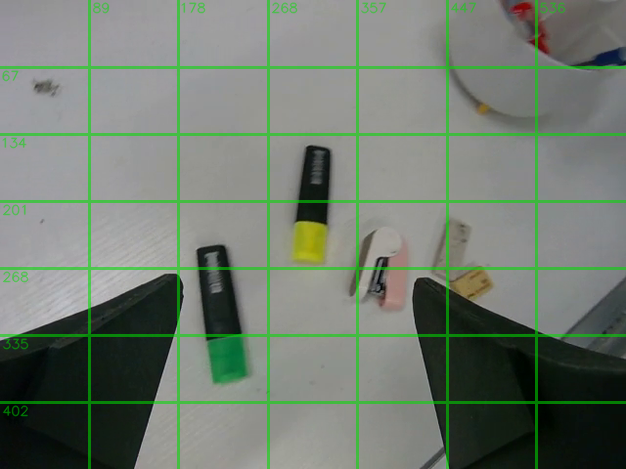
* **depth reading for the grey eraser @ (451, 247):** 33.8 cm
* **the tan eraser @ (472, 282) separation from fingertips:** 23.6 cm
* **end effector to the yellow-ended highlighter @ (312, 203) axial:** 14.7 cm
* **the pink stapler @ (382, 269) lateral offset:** right 6.5 cm
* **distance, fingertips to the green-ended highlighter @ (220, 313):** 15.9 cm
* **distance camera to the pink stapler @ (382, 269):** 31.1 cm
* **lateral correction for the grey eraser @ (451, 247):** right 13.1 cm
